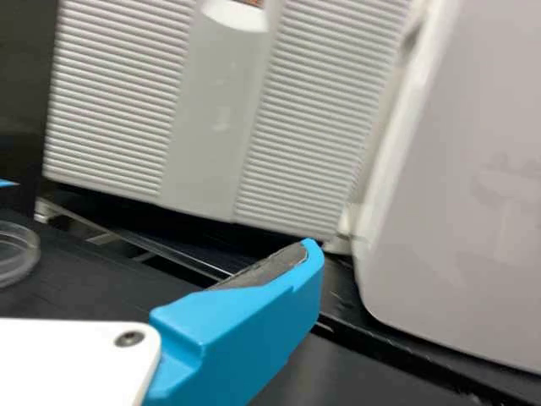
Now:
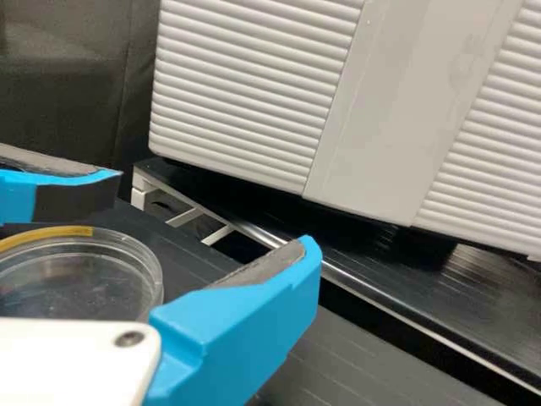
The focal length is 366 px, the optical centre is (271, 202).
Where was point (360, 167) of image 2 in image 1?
[192, 182]
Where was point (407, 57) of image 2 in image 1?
[206, 114]
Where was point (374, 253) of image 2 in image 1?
[213, 245]
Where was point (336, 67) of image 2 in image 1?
[167, 120]
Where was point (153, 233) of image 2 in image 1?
[44, 230]
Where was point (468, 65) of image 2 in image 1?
[239, 119]
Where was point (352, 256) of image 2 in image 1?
[195, 245]
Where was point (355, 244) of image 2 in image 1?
[201, 240]
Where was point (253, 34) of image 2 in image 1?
[115, 102]
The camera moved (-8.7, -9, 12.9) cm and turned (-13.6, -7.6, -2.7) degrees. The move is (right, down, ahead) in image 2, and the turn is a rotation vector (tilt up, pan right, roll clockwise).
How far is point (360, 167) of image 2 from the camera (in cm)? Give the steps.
Match in image 1: (192, 182)
Lens distortion: small
With the camera's turn undone = (192, 182) rotated by (13.6, 7.6, 2.7) degrees = (243, 91)
Shift in x = 243 - 360 = -117 px
Pixels from centre = 243 - 271 = -28 px
Depth = (focal length * move right - pixels from centre * move ahead) / shift = (366 * (-8.7) - (-28) * 12.9) / (-117) = (-3184.2 - (-361.2)) / (-117) = -2823 / (-117) = 24.1 cm
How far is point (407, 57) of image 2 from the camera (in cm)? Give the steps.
Match in image 1: (206, 114)
Lens distortion: small
With the camera's turn undone = (206, 114) rotated by (13.6, 7.6, 2.7) degrees = (258, 14)
Shift in x = 258 - 407 = -149 px
Pixels from centre = 258 - 271 = -13 px
Depth = (focal length * move right - pixels from centre * move ahead) / shift = (366 * (-8.7) - (-13) * 12.9) / (-149) = (-3184.2 - (-167.7)) / (-149) = -3016.5 / (-149) = 20.2 cm
